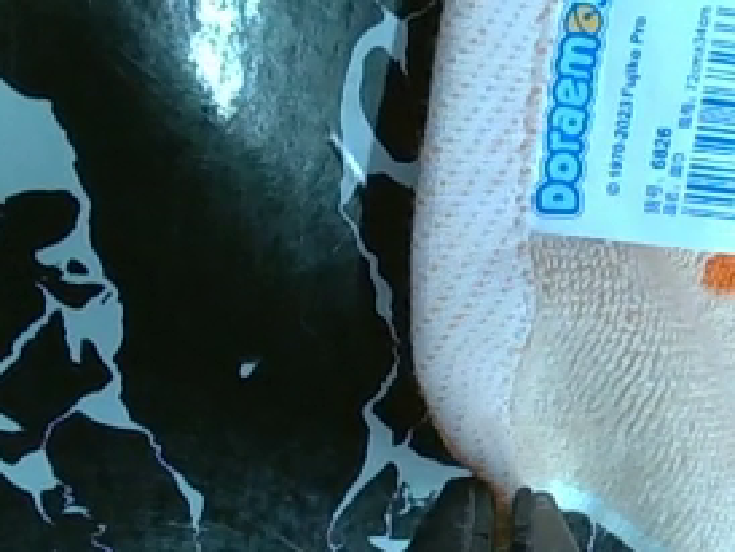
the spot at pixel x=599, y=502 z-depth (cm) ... 15.5
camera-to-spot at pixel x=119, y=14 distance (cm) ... 12.1
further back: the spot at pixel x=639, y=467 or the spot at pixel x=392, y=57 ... spot at pixel x=639, y=467
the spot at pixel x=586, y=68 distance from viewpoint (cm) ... 13.2
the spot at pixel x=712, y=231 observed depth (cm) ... 14.5
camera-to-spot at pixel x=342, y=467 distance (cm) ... 14.9
